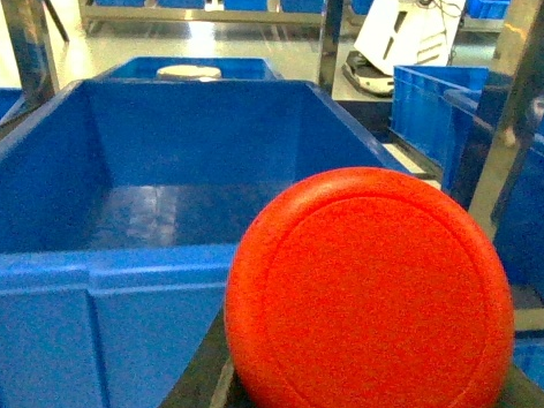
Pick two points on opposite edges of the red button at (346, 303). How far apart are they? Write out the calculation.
Actual span ≈ 4.0 cm
Edges: (225, 303), (512, 303)
Apparent span = 512 - 225 = 287 px
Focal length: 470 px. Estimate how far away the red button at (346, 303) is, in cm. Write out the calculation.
Depth = focal length × actual span / apparent span = 470 × 4.0 / 287 = 6.6 cm
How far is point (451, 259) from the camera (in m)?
0.063
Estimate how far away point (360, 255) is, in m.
0.062
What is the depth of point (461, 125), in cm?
71.6
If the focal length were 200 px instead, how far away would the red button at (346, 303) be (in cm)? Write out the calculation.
Depth = focal length × actual span / apparent span = 200 × 4.0 / 287 = 2.8 cm
